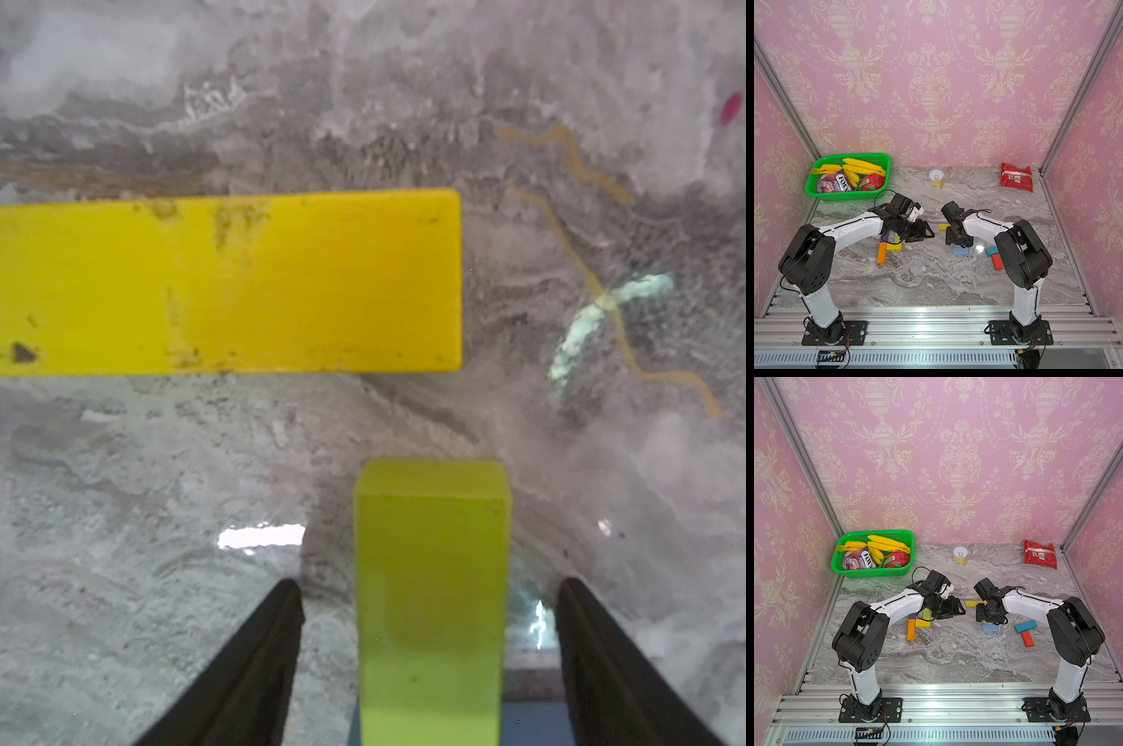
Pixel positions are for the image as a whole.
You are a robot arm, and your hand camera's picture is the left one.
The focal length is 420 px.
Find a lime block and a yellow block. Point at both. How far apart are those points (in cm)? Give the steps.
Lime block: pixel (431, 529), depth ≈ 7.9 cm
Yellow block: pixel (213, 280), depth ≈ 7.2 cm
Difference across the image ≈ 5.7 cm
Depth difference = 7.9 − 7.2 = 0.7 cm
Straight-line distance = √(difference across the image² + depth difference²) = √(5.7² + 0.7²) = 5.7 cm
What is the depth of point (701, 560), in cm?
9.4
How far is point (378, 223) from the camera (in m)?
0.069
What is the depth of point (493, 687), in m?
0.087
